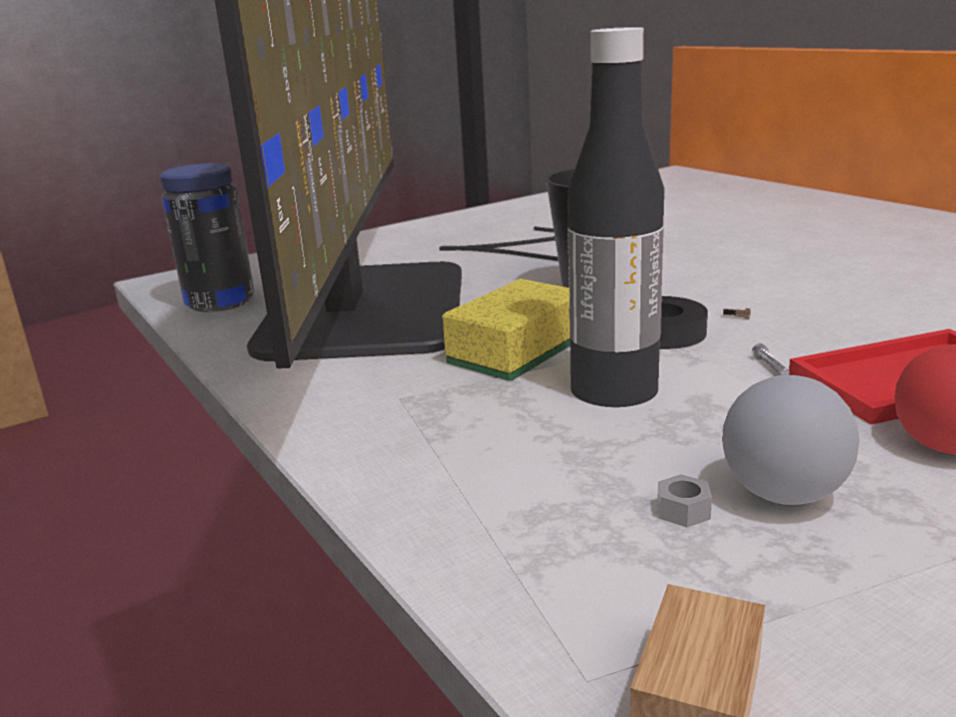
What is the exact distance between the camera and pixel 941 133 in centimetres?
93.2

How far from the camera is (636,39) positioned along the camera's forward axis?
48.1 cm

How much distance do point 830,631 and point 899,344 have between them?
0.314 metres

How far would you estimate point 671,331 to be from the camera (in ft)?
2.069

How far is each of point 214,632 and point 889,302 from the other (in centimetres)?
115.7

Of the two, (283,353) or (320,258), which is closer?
(283,353)

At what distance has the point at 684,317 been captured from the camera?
2.112ft

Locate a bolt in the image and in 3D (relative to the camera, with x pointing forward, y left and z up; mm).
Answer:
(765, 356), at (599, -205, 2)

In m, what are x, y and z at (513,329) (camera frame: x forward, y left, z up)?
(0.588, -0.025, 0.021)

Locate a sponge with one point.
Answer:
[509,329]

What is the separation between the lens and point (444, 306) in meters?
0.727

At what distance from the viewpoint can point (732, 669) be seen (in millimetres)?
301

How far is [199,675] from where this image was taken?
130.5 centimetres

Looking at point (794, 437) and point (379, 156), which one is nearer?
point (794, 437)

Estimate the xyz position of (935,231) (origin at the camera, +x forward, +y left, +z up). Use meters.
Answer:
(0.882, -0.480, 0.133)

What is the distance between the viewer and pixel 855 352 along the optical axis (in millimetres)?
590

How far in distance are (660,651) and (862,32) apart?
301.2 centimetres

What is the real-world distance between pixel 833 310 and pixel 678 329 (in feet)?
0.513

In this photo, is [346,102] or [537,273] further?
[537,273]
